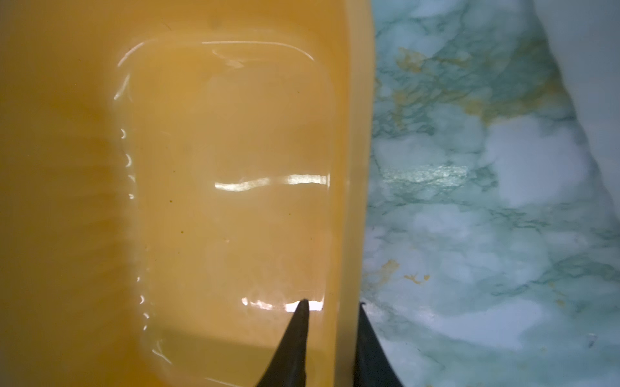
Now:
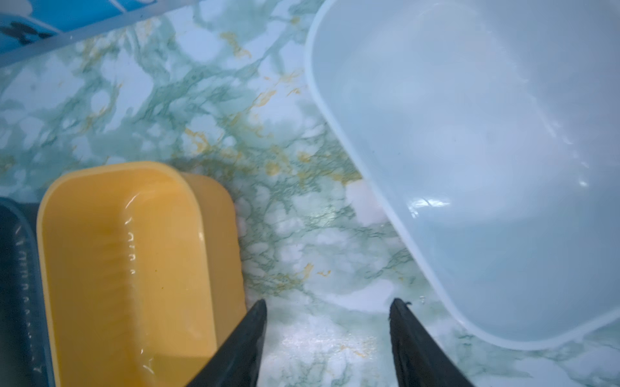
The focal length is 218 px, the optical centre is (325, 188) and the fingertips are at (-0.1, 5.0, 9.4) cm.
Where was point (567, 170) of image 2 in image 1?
out of view
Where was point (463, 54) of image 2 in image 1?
out of view
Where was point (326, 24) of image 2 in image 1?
out of view
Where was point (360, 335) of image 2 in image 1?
[464, 377]
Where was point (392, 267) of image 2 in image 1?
[548, 282]
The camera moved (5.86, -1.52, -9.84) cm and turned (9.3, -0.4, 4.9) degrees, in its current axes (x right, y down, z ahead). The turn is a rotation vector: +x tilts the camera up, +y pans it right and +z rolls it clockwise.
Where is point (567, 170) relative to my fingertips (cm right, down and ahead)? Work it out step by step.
In image 1: out of view, so can't triangulate
Depth by eye ≈ 17.7 cm
Right of the camera ≈ 19.8 cm
Down from the camera ≈ -1.4 cm
From the fingertips = (right, down, depth) − fingertips = (19.8, -1.4, 17.7) − (-0.1, 5.0, 9.4) = (19.9, -6.4, 8.3) cm
Between the fingers? no
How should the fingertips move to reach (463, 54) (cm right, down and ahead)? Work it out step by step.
In image 1: out of view, so can't triangulate
Depth by eye ≈ 18.8 cm
Right of the camera ≈ 11.9 cm
Down from the camera ≈ -11.0 cm
From the fingertips = (right, down, depth) − fingertips = (11.9, -11.0, 18.8) − (-0.1, 5.0, 9.4) = (12.0, -16.0, 9.4) cm
Between the fingers? no
